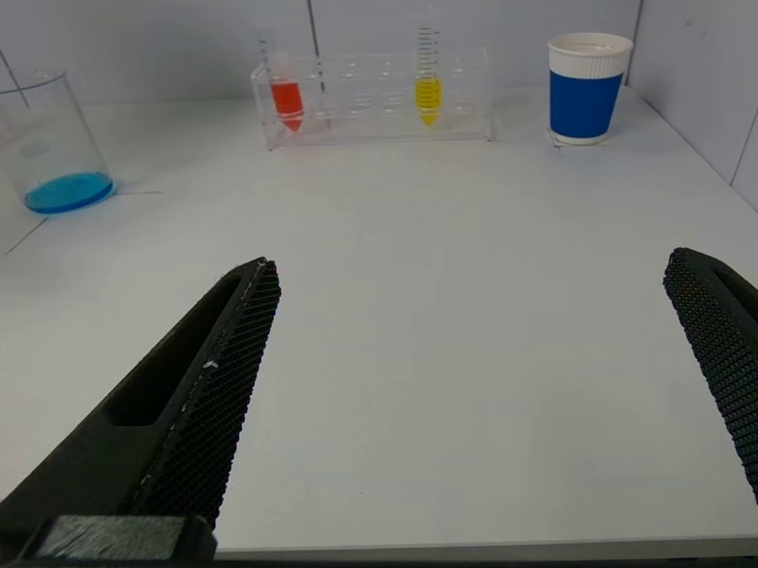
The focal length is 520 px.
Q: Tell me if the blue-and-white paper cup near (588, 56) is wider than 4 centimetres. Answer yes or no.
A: yes
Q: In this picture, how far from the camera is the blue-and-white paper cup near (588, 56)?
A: around 45.4 centimetres
